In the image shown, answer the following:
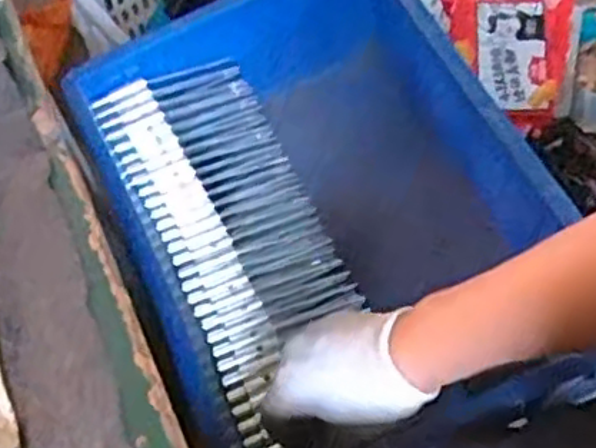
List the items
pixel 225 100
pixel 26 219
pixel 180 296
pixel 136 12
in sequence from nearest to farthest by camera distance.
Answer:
1. pixel 26 219
2. pixel 180 296
3. pixel 225 100
4. pixel 136 12

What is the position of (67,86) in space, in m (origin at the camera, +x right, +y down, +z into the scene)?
(-0.195, -0.116, 0.664)

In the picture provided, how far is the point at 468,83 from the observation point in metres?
0.62

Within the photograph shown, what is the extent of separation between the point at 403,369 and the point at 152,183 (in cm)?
28.7

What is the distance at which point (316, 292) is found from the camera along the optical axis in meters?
0.65

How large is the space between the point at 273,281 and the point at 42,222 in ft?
0.90

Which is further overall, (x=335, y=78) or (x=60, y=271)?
(x=335, y=78)

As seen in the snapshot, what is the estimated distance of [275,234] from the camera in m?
0.67

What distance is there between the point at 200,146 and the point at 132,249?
0.437 feet

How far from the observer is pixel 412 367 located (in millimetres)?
489

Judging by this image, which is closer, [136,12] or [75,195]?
[75,195]

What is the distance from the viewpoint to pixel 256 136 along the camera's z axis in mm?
712

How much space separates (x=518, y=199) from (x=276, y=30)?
0.25 metres

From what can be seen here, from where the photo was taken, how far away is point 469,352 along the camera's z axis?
0.47 meters

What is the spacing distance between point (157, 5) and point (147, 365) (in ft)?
2.61

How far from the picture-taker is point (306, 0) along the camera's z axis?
0.69 metres

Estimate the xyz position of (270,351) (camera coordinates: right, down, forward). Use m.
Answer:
(-0.021, 0.098, 0.614)

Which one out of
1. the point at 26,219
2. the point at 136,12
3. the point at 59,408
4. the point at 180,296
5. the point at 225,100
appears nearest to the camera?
the point at 59,408

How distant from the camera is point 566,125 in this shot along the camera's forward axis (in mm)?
732

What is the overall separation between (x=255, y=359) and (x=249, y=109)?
0.756ft

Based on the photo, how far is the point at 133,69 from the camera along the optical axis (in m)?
0.68

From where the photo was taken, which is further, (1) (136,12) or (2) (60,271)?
(1) (136,12)

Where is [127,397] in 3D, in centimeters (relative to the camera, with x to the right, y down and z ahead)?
(-7.6, 7.8, 35.4)
